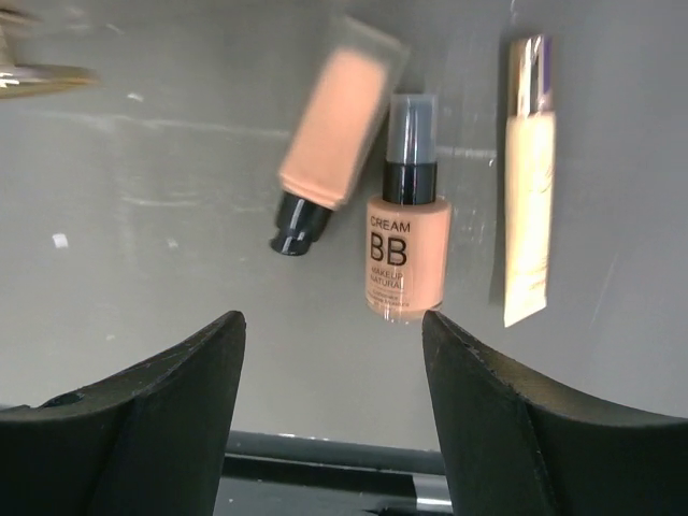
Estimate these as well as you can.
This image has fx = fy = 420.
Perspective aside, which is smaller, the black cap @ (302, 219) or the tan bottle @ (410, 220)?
The black cap
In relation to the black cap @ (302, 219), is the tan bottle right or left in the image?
Right
